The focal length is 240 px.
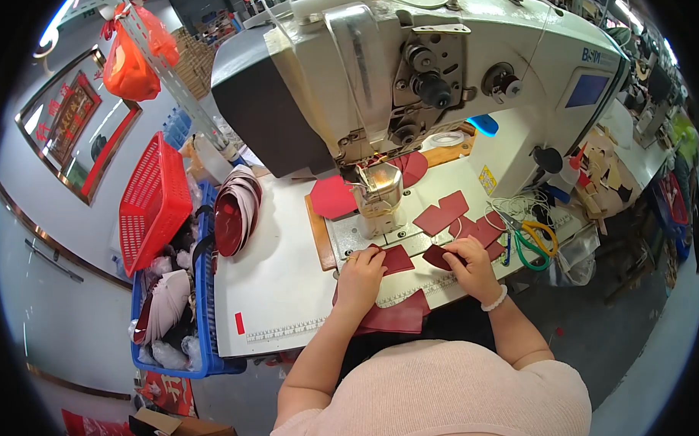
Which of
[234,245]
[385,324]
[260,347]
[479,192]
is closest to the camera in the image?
[385,324]

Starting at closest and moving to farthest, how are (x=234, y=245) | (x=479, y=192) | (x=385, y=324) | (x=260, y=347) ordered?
1. (x=385, y=324)
2. (x=260, y=347)
3. (x=479, y=192)
4. (x=234, y=245)

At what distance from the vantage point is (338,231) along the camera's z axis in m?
0.497

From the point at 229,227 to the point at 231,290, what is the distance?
0.605ft

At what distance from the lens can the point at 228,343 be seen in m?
0.436

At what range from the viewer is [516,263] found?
383mm

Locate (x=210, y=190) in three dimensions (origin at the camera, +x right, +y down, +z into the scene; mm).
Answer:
(-434, -86, 640)

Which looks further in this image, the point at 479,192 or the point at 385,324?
the point at 479,192

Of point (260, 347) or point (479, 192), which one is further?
point (479, 192)

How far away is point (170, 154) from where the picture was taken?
53.2cm

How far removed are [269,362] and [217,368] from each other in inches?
24.25

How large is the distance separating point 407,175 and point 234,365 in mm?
638

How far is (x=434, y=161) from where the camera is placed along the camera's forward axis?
51.7 centimetres

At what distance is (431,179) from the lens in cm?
49.8

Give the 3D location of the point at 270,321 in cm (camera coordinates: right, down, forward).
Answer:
(-17.0, 22.2, 44.9)

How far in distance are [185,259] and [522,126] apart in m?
0.809

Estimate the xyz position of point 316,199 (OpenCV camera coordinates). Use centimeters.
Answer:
(-7.4, -4.2, 52.1)

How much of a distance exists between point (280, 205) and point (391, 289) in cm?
35.6

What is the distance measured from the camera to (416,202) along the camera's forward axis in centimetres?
48.5

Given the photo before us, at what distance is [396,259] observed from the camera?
45.0 cm

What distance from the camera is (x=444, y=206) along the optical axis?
0.471 metres

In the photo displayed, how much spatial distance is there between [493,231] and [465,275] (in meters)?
0.153

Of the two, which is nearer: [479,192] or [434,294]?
[434,294]
